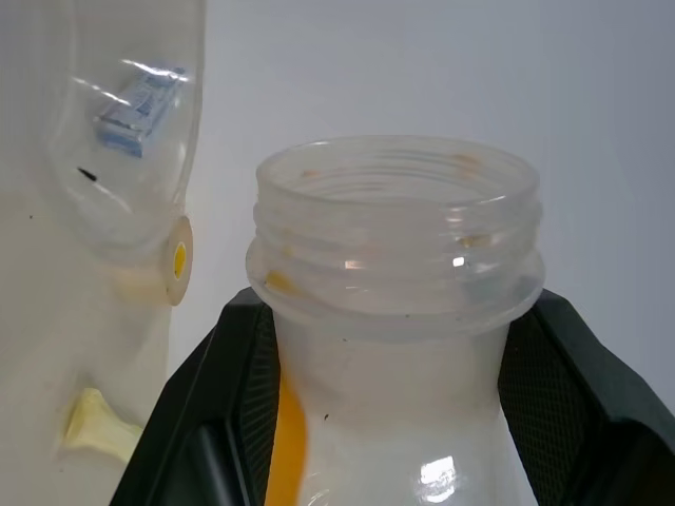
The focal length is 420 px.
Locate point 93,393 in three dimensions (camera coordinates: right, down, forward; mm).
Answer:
(-175, 106, 306)

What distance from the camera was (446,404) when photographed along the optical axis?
0.273ft

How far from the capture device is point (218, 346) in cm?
6.9

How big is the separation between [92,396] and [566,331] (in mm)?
327

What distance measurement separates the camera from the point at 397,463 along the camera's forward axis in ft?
0.304

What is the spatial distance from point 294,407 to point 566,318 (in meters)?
0.055

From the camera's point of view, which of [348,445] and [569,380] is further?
[348,445]

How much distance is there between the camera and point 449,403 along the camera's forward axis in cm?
8.3

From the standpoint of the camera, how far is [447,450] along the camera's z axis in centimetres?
9.2

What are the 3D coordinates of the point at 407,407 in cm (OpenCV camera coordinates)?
(1.5, 3.1, 8.2)

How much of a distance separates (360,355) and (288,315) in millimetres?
15

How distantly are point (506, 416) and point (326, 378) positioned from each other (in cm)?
3.6

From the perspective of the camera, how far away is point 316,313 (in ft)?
0.241

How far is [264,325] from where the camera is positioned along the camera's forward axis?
0.075 meters

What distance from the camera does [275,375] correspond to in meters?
0.080

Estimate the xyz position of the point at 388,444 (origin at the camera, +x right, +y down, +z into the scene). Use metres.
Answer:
(0.012, 0.041, 0.089)

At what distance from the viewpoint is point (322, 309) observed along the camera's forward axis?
7.5 cm
